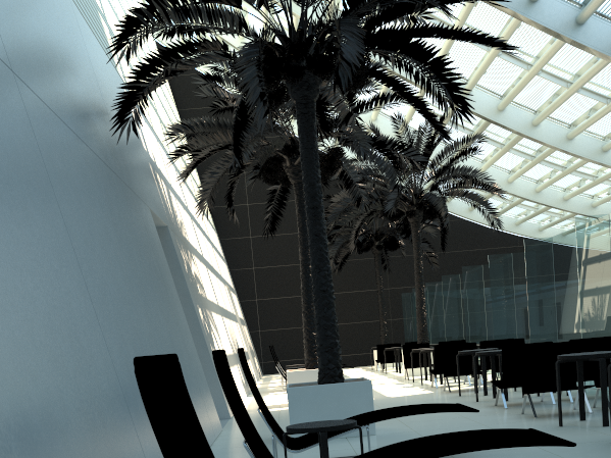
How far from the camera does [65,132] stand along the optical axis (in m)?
8.06

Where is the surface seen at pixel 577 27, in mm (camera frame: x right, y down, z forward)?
(5018, -3610, 17536)

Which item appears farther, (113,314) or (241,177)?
(241,177)

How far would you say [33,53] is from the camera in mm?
7835

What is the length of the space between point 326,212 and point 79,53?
14.6 m

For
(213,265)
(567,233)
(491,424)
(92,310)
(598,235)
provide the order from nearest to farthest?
(92,310) → (491,424) → (598,235) → (567,233) → (213,265)

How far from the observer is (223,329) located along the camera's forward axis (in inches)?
796

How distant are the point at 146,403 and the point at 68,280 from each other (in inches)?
151

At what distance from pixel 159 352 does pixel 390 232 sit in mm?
25117

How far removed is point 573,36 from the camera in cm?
1752

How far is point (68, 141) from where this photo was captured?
8047 mm

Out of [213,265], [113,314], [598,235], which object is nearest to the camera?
[113,314]

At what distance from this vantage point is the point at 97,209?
8.28 metres

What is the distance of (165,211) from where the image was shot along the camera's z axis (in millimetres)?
15416

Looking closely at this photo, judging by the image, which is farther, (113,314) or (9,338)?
(113,314)

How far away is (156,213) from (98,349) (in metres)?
7.65

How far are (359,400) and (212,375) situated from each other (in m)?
4.87

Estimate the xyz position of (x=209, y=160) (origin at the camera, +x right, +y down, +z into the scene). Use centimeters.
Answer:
(-371, -253, 3613)

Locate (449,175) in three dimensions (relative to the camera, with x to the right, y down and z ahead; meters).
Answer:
(3.85, -1.37, 24.69)

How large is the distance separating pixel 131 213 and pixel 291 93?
2.40 m

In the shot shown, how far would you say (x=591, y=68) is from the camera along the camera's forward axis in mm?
19231

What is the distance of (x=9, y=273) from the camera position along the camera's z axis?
468cm

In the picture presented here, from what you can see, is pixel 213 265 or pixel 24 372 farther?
pixel 213 265
